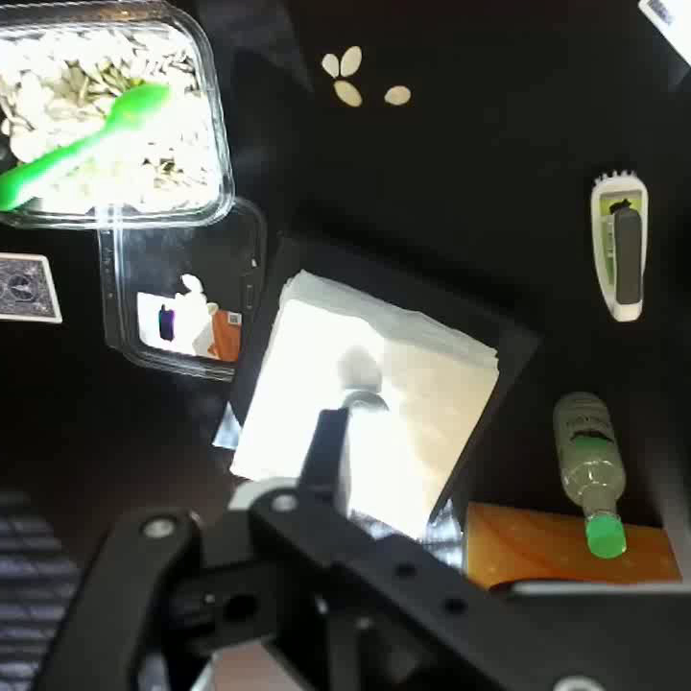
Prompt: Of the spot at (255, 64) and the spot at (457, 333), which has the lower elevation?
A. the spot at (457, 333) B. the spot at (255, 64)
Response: B

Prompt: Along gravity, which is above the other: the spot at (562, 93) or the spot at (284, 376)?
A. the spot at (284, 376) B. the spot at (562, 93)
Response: A

